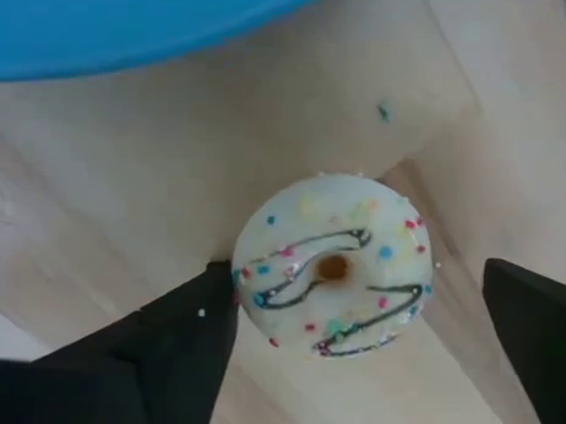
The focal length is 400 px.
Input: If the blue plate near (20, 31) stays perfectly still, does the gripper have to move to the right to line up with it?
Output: no
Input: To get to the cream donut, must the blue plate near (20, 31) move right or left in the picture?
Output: right
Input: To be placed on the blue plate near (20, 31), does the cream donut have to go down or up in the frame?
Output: up
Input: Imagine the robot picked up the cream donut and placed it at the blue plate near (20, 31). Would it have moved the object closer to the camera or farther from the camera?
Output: closer
